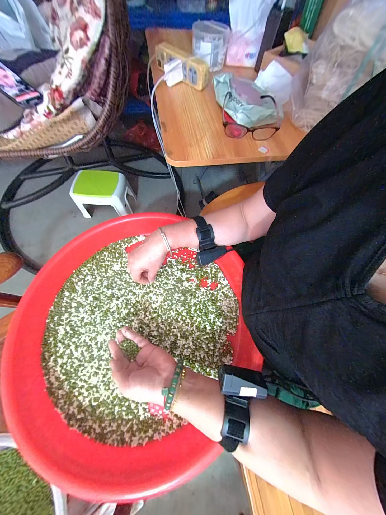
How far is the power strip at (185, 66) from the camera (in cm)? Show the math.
Opposite edges: (154, 54), (208, 80)
Real span ≈ 18.2 cm
Apparent span = sqrt((208 - 154)^2 + (80 - 54)^2) = 60 px
Focal length ≈ 160 px
Depth = focal length * real span / apparent span = 160 * 18.2 / 60 = 48.5 cm
